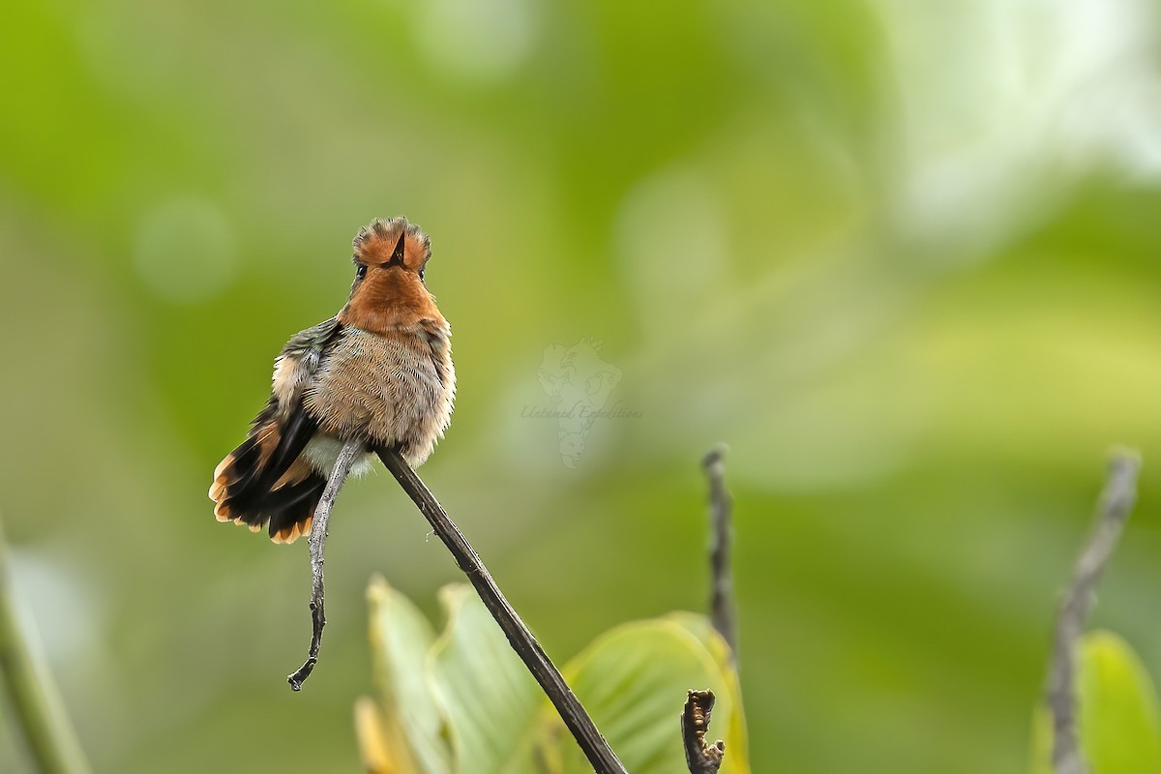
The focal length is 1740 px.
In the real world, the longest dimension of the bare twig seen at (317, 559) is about 0.042 m.
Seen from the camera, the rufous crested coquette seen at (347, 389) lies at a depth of 0.333 m.
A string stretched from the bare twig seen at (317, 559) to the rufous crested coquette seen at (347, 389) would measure 0.057 m.
